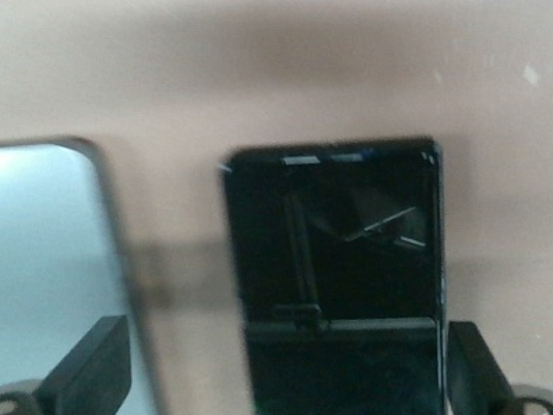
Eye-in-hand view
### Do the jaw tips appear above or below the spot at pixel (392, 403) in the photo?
above

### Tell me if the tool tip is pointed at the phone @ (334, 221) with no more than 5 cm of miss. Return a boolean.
true

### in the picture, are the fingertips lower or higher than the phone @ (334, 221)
lower

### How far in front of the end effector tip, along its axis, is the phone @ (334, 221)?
9 mm

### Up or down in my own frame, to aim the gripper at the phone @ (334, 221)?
up

